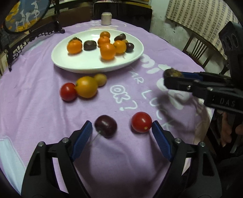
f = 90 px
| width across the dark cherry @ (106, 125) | 30 mm |
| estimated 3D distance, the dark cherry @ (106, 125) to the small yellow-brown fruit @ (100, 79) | 83 mm |
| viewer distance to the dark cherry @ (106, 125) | 110 mm |
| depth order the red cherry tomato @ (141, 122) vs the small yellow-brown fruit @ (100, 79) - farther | the small yellow-brown fruit |
